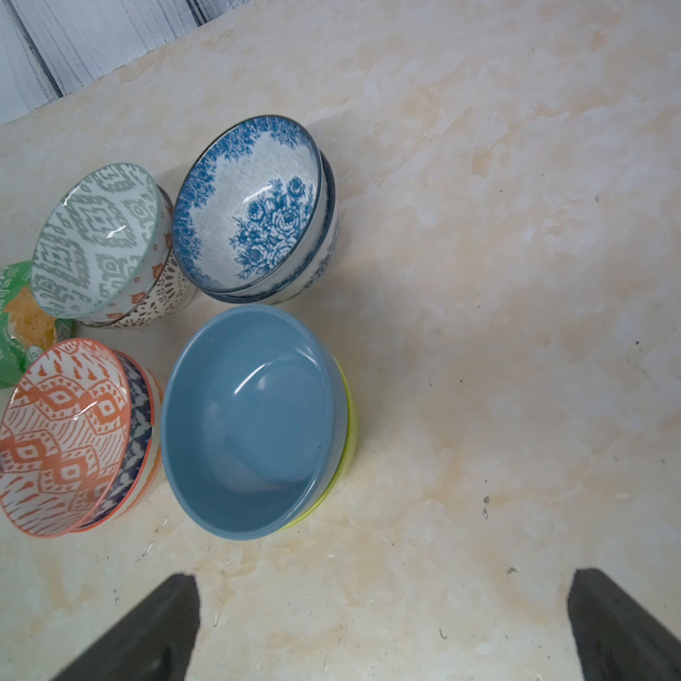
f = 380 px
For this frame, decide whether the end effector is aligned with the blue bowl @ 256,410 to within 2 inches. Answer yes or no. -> No.
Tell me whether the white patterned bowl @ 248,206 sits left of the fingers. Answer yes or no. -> Yes.
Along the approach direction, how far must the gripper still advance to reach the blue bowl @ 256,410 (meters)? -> 0.144 meters.
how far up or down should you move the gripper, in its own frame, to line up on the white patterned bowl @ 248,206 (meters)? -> 0.050 meters up.
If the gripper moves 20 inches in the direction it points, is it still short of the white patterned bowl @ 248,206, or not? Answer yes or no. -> No.
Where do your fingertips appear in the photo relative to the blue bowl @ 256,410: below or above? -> Below.
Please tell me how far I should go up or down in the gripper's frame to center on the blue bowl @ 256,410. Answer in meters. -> 0.055 meters down.
